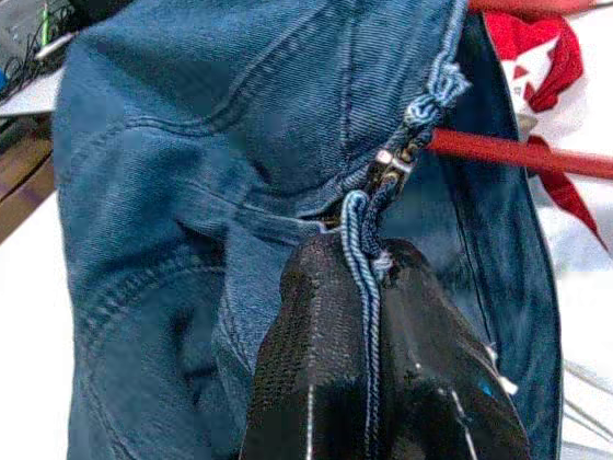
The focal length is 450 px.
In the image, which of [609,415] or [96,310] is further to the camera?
[609,415]

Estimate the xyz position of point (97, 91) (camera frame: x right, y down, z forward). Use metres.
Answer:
(-0.066, -0.044, 0.142)

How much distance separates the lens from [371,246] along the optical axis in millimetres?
78

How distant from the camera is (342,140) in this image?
106 millimetres

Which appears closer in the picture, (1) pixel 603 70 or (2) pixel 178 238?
(2) pixel 178 238

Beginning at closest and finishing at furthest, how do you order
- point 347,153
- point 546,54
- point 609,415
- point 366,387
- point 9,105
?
point 366,387 → point 347,153 → point 609,415 → point 546,54 → point 9,105

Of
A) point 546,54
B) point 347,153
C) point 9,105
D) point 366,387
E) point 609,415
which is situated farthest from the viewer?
point 9,105

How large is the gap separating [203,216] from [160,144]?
2.5cm

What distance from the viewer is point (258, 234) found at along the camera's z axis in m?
0.123

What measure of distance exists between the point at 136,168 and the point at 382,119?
7.7 centimetres

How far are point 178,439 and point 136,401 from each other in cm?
1.6

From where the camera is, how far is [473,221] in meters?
0.133

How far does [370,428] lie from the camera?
0.204 ft

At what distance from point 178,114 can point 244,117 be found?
0.022 meters

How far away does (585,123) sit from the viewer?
13.77 inches

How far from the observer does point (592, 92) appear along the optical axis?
0.367 m

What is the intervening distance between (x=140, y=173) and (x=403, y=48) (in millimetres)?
84

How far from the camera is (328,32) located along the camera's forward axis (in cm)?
10.4

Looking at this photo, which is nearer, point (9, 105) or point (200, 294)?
point (200, 294)

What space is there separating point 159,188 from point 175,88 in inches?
1.20

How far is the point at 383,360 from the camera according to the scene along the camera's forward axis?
0.203 feet

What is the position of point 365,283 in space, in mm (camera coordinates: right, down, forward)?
(9, 9, 71)

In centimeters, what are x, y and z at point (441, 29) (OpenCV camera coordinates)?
(2.7, -4.1, 8.8)
